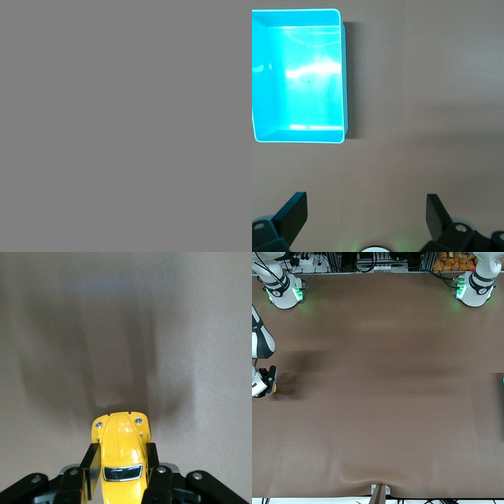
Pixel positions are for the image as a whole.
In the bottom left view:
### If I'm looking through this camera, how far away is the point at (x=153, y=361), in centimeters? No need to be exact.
It's about 16 cm away.

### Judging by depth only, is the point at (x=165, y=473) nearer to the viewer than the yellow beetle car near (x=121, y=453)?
Yes.

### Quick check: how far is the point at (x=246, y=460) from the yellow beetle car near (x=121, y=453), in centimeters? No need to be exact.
11 cm or so.

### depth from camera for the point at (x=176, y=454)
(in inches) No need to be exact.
Looks like 7 in.

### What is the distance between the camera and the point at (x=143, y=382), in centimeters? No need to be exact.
Approximately 17 cm.

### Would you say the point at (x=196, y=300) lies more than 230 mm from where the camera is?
No.

